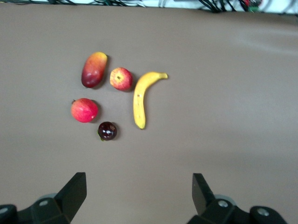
camera-nearest of pixel [259, 190] and pixel [61, 208]: pixel [61, 208]
viewer distance to the banana near [142, 98] (m): 0.565
range to the apple near [121, 78] (m): 0.540
pixel [160, 128] observed depth (m): 0.593
depth at pixel [137, 61] (m): 0.598
pixel [81, 20] depth estimate (m): 0.613
